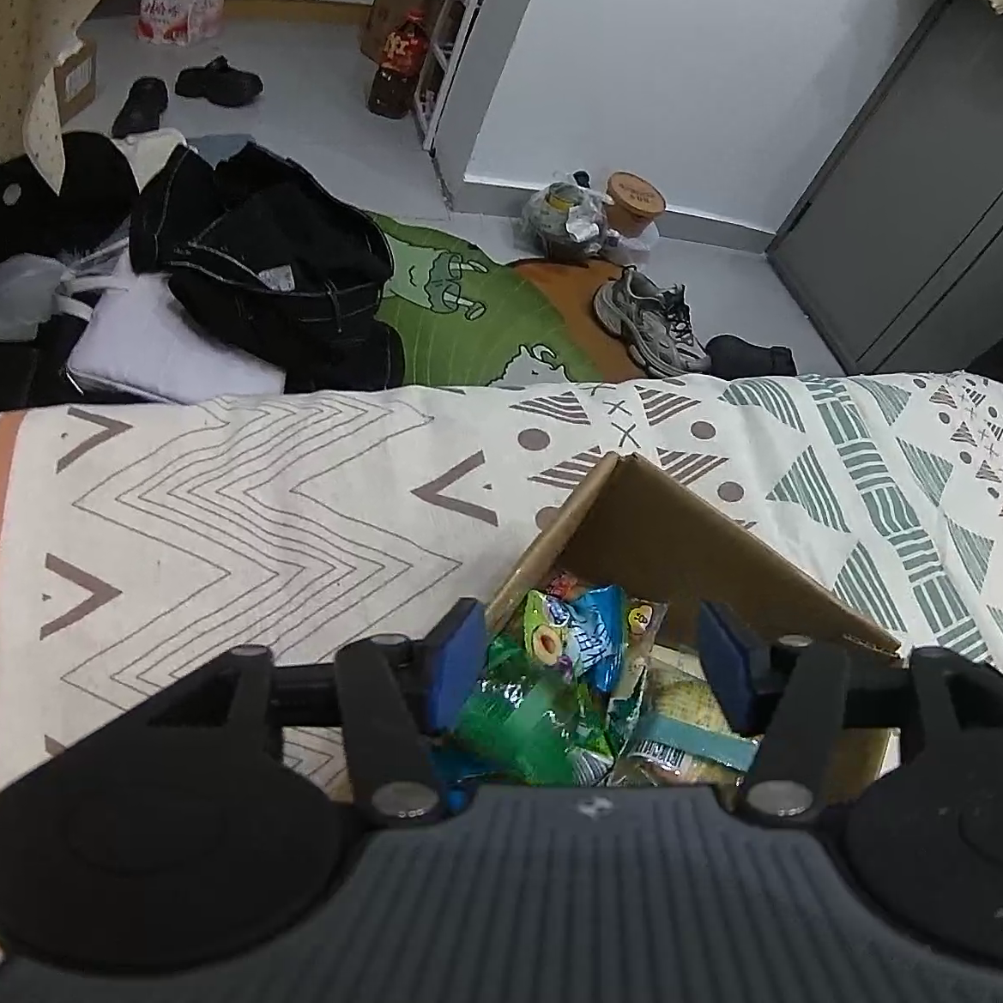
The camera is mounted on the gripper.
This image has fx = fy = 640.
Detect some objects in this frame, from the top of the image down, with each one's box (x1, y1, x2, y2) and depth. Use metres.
- dark soda bottle: [367, 9, 429, 118]; 1.282 m
- black shoe: [175, 56, 263, 107]; 1.168 m
- black shoe: [112, 76, 169, 139]; 1.014 m
- black bag: [130, 144, 403, 391]; 0.695 m
- green rug: [372, 214, 602, 386]; 1.073 m
- gray sneaker: [593, 266, 710, 377]; 1.128 m
- black shoe: [705, 335, 798, 380]; 1.260 m
- cardboard box: [486, 454, 899, 801]; 0.276 m
- blue snack package: [566, 585, 625, 695]; 0.259 m
- clear plastic snack package: [452, 634, 613, 786]; 0.208 m
- clear plastic snack package: [609, 648, 757, 788]; 0.228 m

